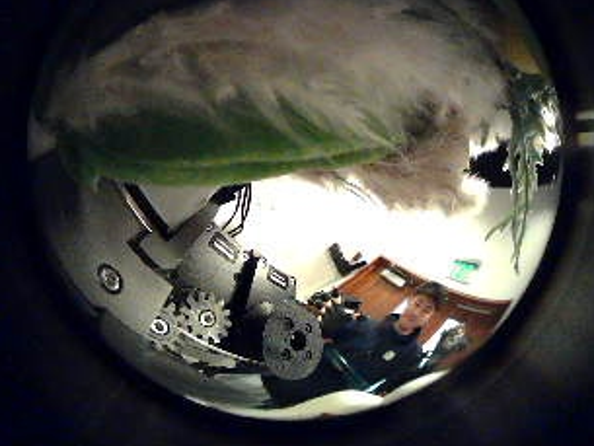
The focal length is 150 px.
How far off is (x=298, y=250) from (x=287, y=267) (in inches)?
7.21

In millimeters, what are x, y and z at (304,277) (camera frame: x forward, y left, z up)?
(1418, -69, -503)

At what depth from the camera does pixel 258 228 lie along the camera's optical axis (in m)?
1.231

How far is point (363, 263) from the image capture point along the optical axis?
151.8cm

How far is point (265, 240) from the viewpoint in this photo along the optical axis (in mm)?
1270

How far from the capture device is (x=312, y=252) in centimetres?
138.5

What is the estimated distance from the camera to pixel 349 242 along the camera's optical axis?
1.453 meters

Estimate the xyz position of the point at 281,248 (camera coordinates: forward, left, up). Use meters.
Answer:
(1.311, 0.126, -0.215)

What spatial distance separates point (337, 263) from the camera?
1466 millimetres

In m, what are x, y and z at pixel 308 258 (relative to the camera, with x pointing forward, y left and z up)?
(1.388, -0.101, -0.314)

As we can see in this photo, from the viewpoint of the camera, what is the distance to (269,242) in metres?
1.280

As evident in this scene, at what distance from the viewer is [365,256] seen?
153.0 centimetres

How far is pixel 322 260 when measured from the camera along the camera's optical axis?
1434mm
